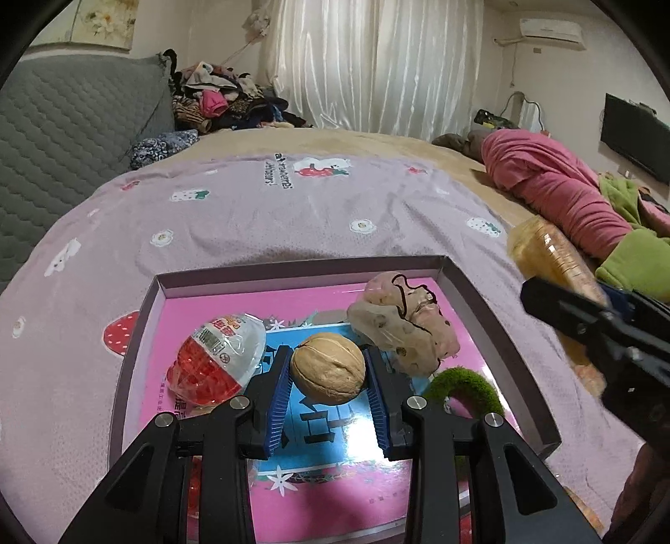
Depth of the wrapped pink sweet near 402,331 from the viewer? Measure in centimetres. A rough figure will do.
16
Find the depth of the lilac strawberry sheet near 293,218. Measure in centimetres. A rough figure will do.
34
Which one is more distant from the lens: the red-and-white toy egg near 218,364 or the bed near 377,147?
bed
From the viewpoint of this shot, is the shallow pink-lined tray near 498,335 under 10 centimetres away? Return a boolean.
false
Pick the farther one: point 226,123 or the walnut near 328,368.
point 226,123
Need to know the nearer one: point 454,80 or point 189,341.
point 189,341
